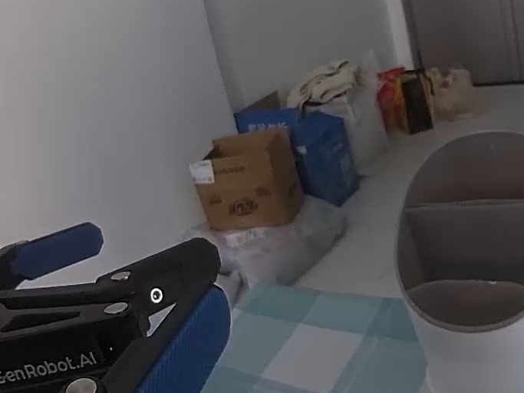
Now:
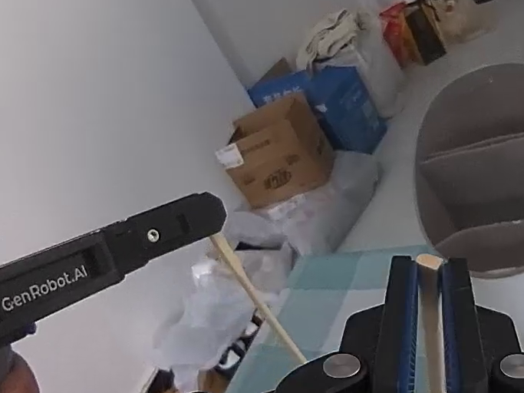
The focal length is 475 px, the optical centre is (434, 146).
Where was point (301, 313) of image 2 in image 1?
[247, 336]
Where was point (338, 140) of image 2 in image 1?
[310, 186]
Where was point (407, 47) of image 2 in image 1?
[397, 113]
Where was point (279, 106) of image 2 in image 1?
[262, 137]
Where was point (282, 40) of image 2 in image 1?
[279, 76]
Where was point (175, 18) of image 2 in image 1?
[185, 22]
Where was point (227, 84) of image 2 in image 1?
[216, 104]
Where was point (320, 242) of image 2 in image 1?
[270, 278]
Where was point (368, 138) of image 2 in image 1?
[340, 191]
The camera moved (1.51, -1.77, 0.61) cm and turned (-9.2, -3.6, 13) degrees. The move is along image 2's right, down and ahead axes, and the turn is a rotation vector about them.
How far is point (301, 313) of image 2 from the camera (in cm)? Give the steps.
Match in image 1: (247, 336)
Lens distortion: too large to triangulate
Estimated depth ≈ 43.6 cm
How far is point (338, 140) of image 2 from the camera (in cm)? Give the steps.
Match in image 1: (310, 186)
Lens distortion: small
With the camera's turn undone = (310, 186) rotated by (9.2, 3.6, -13) degrees = (345, 133)
Disparity in x = 345 - 338 = 7 px, too small to triangulate
Estimated depth ≈ 142.8 cm
